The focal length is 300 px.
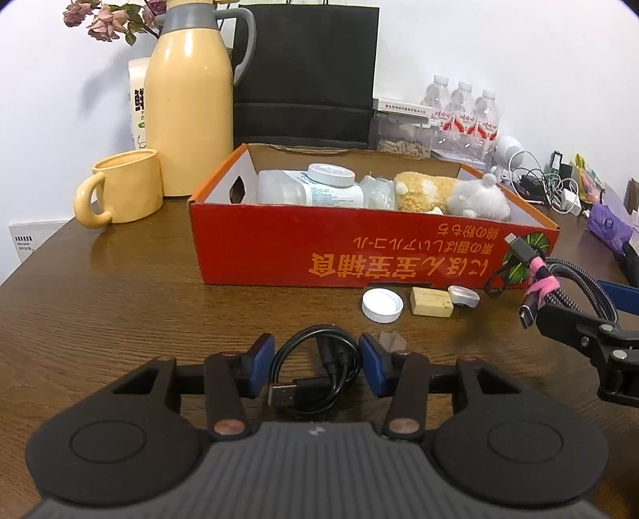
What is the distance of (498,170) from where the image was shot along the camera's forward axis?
594 millimetres

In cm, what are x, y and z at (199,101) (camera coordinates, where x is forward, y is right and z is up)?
(33.5, -15.9, 22.3)

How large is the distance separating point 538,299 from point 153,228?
0.371 meters

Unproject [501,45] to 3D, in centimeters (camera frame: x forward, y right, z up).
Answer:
(45.7, 43.7, 52.5)

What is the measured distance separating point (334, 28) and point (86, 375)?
570 millimetres

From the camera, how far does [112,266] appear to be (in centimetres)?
24.3

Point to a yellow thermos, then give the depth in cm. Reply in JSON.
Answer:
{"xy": [187, 100], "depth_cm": 32.6}

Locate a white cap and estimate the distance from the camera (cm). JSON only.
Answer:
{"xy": [381, 306], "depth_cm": 20.9}

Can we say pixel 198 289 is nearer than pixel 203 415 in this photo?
No

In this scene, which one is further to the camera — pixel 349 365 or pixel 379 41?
pixel 379 41

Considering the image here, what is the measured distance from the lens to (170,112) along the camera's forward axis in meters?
0.327

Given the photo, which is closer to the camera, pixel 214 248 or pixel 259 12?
pixel 214 248

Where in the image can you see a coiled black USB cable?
(336, 359)

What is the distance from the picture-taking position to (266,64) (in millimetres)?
431

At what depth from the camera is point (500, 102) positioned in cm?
53.9

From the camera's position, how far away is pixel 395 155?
392mm

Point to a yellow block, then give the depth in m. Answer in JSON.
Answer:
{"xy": [430, 308], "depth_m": 0.209}

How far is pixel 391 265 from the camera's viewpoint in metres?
0.226

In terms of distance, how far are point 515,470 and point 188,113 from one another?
0.440 meters

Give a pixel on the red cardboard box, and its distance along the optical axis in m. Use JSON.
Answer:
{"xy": [278, 254], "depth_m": 0.215}

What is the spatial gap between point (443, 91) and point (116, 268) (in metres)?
0.657

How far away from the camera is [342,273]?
228mm

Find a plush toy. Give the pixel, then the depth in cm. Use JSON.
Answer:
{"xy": [455, 195], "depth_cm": 29.1}
